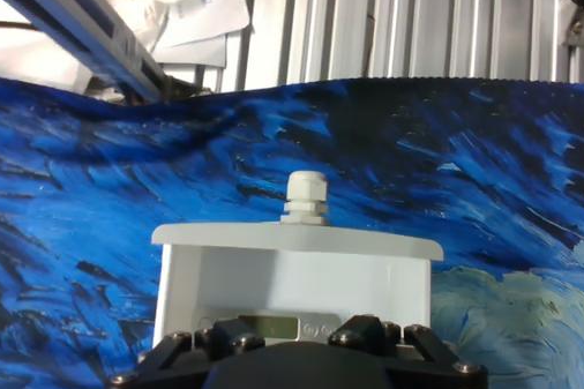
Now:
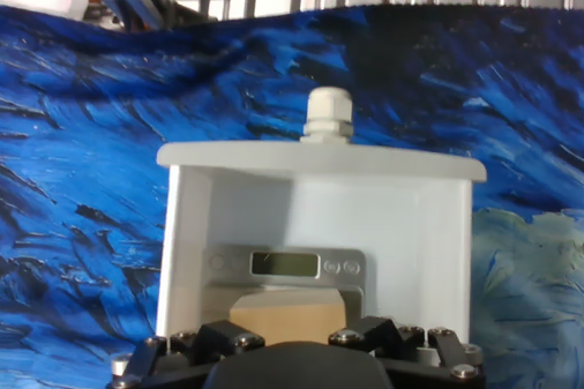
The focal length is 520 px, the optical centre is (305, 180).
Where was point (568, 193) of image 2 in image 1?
[535, 253]
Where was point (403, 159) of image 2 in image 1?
[369, 241]
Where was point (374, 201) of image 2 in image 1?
[349, 268]
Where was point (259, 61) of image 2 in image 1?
[249, 128]
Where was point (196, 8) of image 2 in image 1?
[192, 79]
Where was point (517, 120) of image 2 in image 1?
[487, 184]
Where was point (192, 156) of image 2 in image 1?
[182, 236]
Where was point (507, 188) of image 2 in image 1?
[478, 248]
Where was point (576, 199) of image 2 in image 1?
[543, 258]
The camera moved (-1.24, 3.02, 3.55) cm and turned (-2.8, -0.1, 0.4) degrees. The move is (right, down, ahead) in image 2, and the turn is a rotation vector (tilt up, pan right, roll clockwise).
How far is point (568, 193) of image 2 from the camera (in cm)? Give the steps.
In image 1: (535, 253)
Lens distortion: small
Corrected for the turn = (535, 253) rotated by (2.8, 0.1, -0.4) degrees = (535, 226)
Disparity in x = 535 - 568 = -33 px
Pixels from centre = 535 - 305 = 230 px
Depth = (focal length * move right - pixels from centre * move ahead) / disparity = (520 * (-1.24) - 230 * 3.55) / (-33) = (-644.8 - 816.5) / (-33) = -1461.3 / (-33) = 44.3 cm
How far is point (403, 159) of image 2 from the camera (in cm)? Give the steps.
In image 1: (369, 241)
Lens distortion: small
Corrected for the turn = (369, 241) rotated by (2.8, 0.1, -0.4) degrees = (370, 215)
Disparity in y = 215 - 159 = 56 px
Pixels from centre = 215 - 180 = 35 px
Depth = (focal length * move down - pixels from centre * move ahead) / disparity = (520 * 3.02 - 35 * 3.55) / 56 = (1570.4 - 124.25) / 56 = 1446.15 / 56 = 25.8 cm
